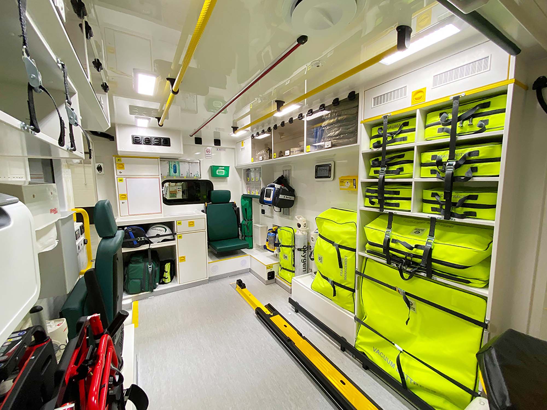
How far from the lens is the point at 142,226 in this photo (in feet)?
11.3

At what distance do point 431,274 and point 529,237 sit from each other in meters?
0.65

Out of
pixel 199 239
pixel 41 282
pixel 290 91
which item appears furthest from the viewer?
pixel 199 239

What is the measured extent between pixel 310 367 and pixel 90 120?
3150 millimetres

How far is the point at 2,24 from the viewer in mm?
686

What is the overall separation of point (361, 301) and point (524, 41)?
82.2 inches

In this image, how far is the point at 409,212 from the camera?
164 centimetres

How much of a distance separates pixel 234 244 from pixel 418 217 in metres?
2.93

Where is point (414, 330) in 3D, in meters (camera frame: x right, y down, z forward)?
(1.08, 0.96, 1.60)

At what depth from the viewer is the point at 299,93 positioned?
2162 millimetres

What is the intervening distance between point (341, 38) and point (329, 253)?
6.01 feet

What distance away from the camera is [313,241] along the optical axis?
299 centimetres

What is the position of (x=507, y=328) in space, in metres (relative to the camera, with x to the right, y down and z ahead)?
(1.67, 0.88, 1.49)

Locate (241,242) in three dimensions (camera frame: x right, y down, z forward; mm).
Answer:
(-596, 704, 3949)

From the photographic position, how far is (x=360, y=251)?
2027 mm

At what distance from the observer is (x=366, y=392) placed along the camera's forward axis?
1.66 m

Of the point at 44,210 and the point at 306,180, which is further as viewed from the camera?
the point at 306,180

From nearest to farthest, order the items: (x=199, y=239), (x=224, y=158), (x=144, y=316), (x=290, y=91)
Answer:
(x=290, y=91) < (x=144, y=316) < (x=199, y=239) < (x=224, y=158)

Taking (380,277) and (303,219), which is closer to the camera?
(380,277)

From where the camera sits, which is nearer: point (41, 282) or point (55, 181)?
point (41, 282)

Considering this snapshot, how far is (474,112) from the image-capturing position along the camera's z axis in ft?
4.27

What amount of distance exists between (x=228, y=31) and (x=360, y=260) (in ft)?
6.76

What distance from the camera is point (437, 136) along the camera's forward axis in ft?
4.77
